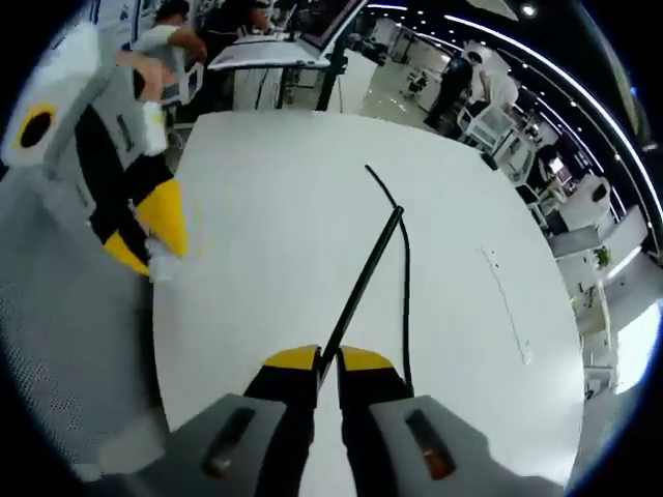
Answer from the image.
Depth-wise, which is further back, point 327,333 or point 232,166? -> point 232,166
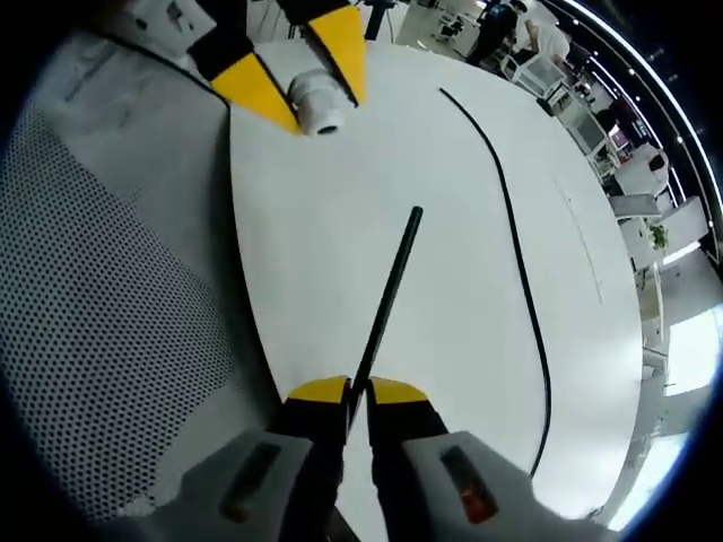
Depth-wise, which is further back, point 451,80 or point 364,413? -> point 451,80
